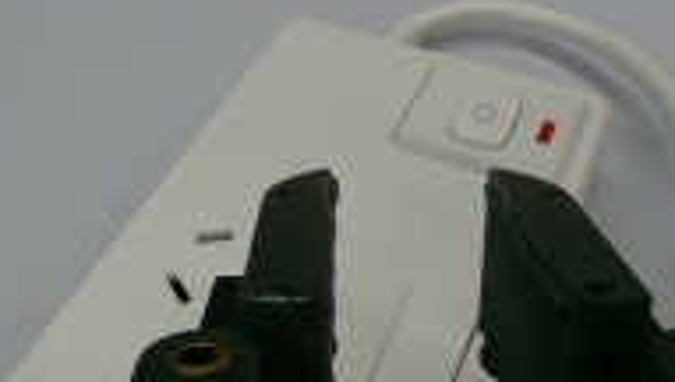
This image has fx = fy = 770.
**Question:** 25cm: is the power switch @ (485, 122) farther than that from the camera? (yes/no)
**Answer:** no

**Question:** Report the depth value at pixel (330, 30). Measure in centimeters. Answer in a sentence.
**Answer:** The estimated depth of pixel (330, 30) from the camera is 19.7cm.

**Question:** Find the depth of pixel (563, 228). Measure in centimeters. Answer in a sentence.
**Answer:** From the lens, pixel (563, 228) is about 8.7cm away.

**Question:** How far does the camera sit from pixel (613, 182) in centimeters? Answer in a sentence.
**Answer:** From the look of it, pixel (613, 182) is 19.0cm from the camera.

